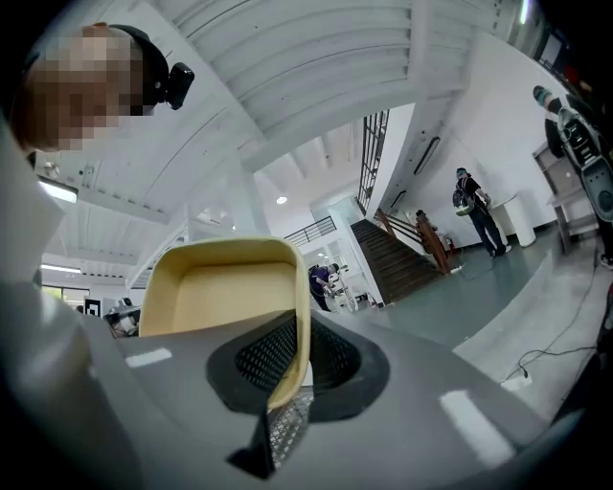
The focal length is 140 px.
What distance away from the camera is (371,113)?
1336mm

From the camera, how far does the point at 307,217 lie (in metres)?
7.954

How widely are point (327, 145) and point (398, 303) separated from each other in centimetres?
705.5

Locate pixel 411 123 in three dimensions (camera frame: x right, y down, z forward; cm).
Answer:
(164.4, -182.9, 156.4)

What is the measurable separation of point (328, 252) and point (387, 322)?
5550mm

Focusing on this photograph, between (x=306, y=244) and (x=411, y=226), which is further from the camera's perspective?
(x=306, y=244)

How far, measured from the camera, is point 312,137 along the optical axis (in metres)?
1.491

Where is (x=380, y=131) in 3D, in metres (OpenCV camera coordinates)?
(1.737, -2.538, 2.633)

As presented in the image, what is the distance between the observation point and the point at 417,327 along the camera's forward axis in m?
1.272

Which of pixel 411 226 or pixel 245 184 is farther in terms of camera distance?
pixel 411 226

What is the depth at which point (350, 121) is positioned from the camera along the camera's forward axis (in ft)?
4.584

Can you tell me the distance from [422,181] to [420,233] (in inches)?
70.68

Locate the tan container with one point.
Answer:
[225,288]

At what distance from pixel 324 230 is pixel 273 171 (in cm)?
408.0

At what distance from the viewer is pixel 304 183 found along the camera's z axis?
819.2 centimetres

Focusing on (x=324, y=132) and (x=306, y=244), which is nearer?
(x=324, y=132)

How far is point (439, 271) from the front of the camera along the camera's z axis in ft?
7.768

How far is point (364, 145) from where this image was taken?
3.618m
